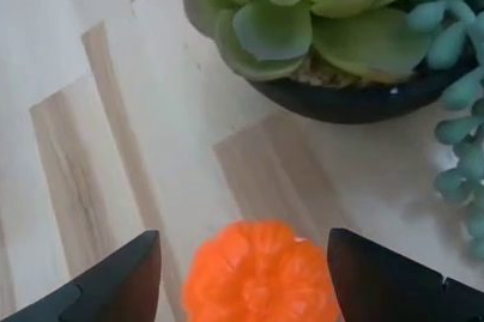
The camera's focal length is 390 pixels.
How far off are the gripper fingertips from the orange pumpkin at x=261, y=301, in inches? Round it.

1 in

